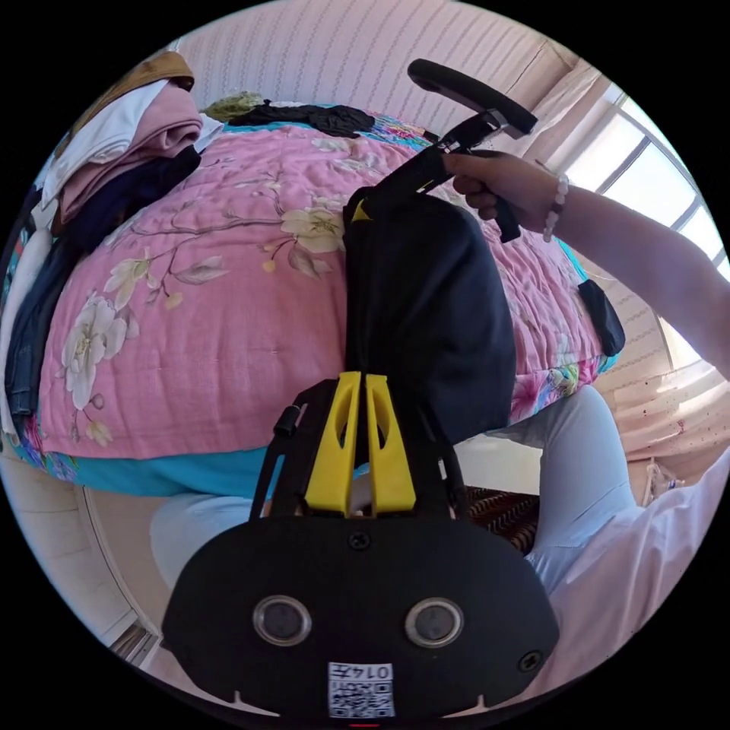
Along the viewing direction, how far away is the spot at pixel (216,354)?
About 14.7 cm from the camera.
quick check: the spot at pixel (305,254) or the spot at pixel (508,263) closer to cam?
The closer one is the spot at pixel (305,254).
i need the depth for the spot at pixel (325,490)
I'd estimate 6.3 cm.
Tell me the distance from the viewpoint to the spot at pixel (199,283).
15.4 cm or so.
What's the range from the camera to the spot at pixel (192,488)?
Roughly 14.3 cm from the viewpoint.
